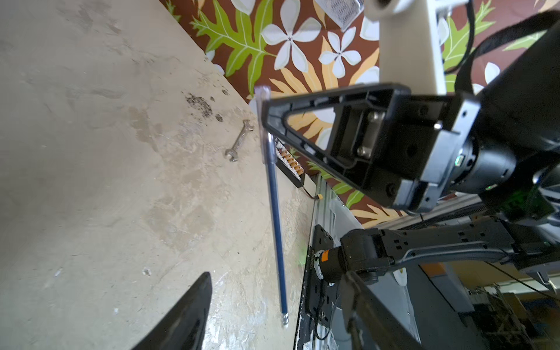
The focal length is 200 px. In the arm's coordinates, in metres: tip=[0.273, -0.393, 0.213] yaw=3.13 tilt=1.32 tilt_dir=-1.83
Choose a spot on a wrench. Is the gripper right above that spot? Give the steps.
Wrench: at (232, 151)
Going straight down, the gripper lands at: (144, 328)
Error right in the picture ~ 0.046 m
Error up in the picture ~ 0.283 m
Picture right, in the arm's axes = (cos(yaw), sin(yaw)) = (cos(3.13), sin(3.13)) = (-1.000, 0.012)
Picture up, in the arm's axes = (-sin(yaw), cos(yaw)) = (-0.012, -1.000)
Move = error right * picture right + error up * picture up = 0.046 * (-1.000, 0.012) + 0.283 * (-0.012, -1.000) = (-0.049, -0.282) m
Goal = tip + move = (0.273, -0.393) + (-0.049, -0.282) = (0.224, -0.675) m
Length of the move = sqrt((-0.049)**2 + (-0.282)**2) = 0.286 m
Lined up (within 0.02 m)? 0.286 >= 0.02, so no
